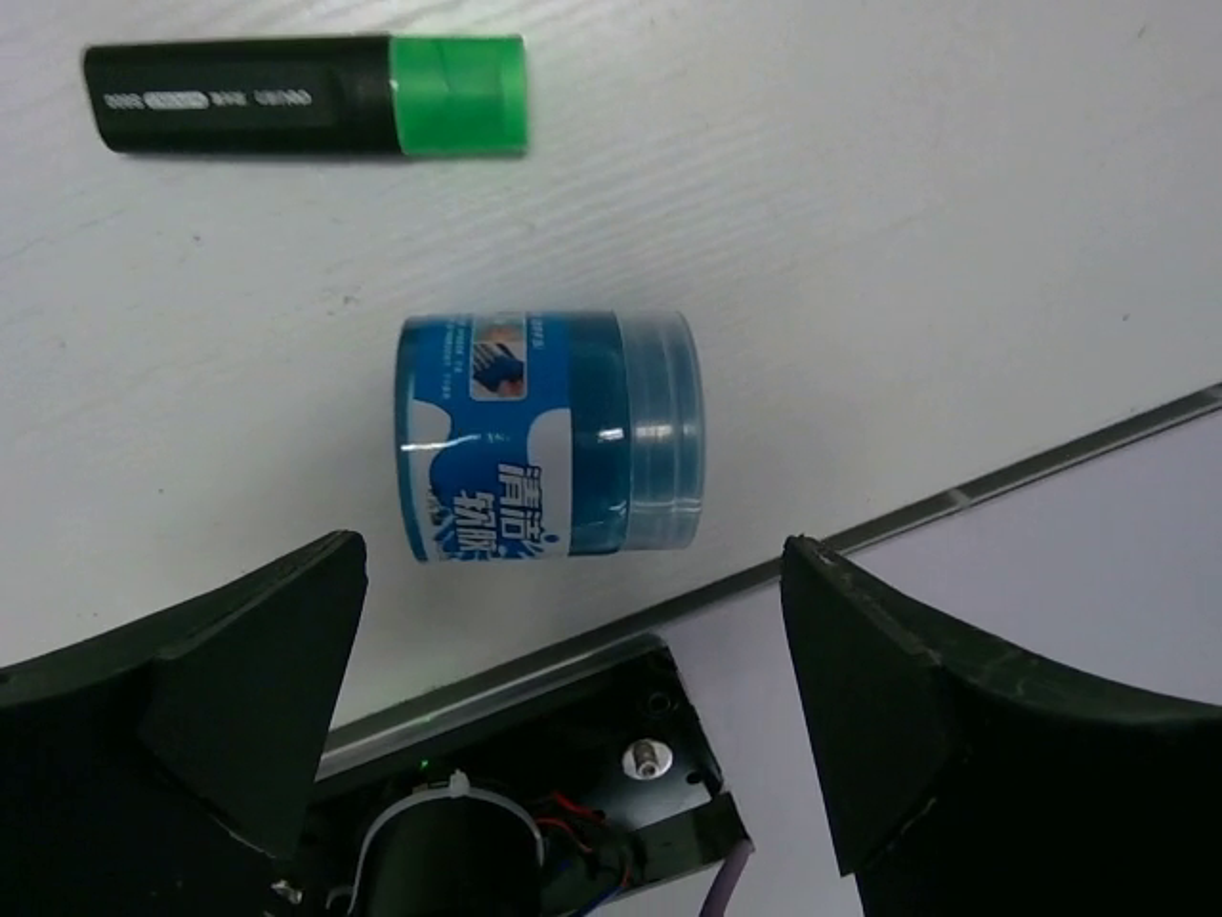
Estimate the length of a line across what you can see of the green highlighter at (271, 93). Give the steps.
Physical size ≈ 10.3 cm
Edge pixels: (88, 91), (525, 98)
Apparent size = sqrt((525 - 88)^2 + (98 - 91)^2) = 437 px
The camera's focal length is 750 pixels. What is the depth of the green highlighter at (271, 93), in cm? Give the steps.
Depth = focal length * physical size / apparent size = 750 * 10.3 / 437 = 17.7 cm
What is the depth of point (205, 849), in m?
0.092
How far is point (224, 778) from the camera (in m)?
0.096
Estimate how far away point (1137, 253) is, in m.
0.232
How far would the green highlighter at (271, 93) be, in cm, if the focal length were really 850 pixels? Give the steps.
Depth = focal length * physical size / apparent size = 850 * 10.3 / 437 = 20.0 cm
